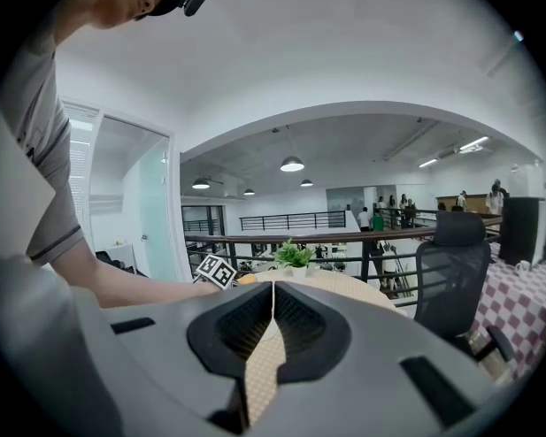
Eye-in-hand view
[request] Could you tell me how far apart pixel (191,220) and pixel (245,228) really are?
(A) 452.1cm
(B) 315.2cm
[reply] B
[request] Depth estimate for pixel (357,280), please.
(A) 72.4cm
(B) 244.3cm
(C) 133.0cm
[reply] A
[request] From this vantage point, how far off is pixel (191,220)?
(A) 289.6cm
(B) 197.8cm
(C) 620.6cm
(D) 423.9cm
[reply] C
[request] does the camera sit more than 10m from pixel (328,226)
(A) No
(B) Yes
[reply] A
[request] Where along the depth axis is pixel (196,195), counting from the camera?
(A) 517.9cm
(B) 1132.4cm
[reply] A
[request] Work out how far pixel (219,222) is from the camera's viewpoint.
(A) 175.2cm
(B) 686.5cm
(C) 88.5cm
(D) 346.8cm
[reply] B
